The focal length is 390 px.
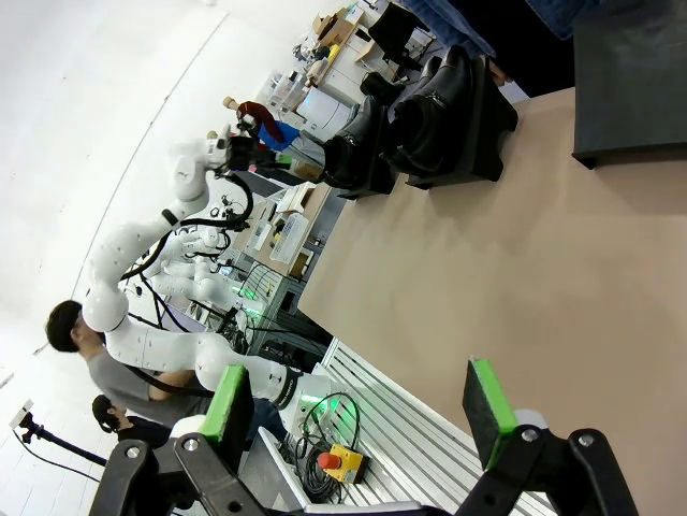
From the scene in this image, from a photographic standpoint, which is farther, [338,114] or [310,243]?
[338,114]

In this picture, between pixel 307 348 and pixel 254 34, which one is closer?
pixel 307 348

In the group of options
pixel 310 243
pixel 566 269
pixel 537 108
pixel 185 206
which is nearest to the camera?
pixel 566 269

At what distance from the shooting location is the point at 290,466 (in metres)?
1.065

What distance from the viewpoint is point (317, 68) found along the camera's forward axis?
11.818 feet

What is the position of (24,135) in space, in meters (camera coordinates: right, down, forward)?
(-3.187, -1.289, 2.763)

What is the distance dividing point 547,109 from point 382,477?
805 millimetres

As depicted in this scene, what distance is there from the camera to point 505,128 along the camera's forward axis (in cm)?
65.9

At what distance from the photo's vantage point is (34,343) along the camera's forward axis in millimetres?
3020

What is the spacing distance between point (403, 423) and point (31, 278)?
3941 mm

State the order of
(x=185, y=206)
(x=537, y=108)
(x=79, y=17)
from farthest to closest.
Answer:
(x=79, y=17)
(x=185, y=206)
(x=537, y=108)

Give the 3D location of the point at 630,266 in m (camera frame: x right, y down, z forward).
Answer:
(0.328, 0.000, 0.361)

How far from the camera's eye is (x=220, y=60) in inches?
136.78

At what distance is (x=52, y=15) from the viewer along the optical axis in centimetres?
261.6

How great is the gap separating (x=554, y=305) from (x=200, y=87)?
3925 mm

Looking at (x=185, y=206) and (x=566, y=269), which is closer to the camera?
(x=566, y=269)

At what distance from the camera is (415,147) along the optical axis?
0.660m

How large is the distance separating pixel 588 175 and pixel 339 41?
3.813 m

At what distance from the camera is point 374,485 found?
75.4 centimetres

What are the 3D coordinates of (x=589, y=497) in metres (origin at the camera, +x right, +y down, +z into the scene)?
(0.066, 0.062, 0.076)

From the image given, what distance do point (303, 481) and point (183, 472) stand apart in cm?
102.0

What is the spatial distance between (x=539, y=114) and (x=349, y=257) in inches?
24.29

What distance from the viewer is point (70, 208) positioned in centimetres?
310.9
